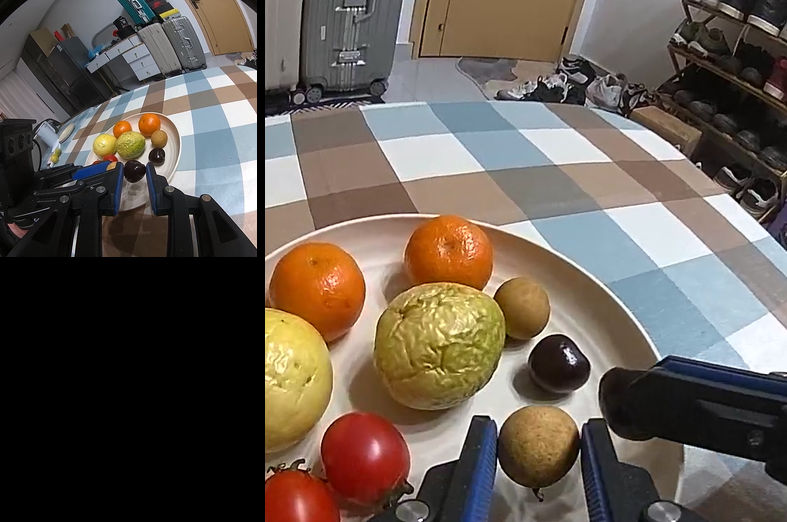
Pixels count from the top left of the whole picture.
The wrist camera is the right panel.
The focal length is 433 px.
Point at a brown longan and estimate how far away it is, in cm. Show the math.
Position in the image: (537, 447)
Endpoints: (507, 475), (569, 414)
Size in pixels = sqrt((569 - 507)^2 + (475 - 414)^2) = 87 px
Physical size: about 2.5 cm
Distance from the camera = focal length * physical size / size in pixels = 433 * 2.5 / 87 = 12.4 cm
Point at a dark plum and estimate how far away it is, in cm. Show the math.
Position in the image: (558, 363)
Endpoints: (535, 343), (579, 387)
Size in pixels = sqrt((579 - 535)^2 + (387 - 343)^2) = 62 px
Physical size: about 2.5 cm
Distance from the camera = focal length * physical size / size in pixels = 433 * 2.5 / 62 = 17.5 cm
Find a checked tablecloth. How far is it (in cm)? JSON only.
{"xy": [620, 174], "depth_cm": 35.7}
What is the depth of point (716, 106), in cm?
141.8
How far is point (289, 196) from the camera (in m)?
0.236
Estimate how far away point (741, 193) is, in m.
1.418
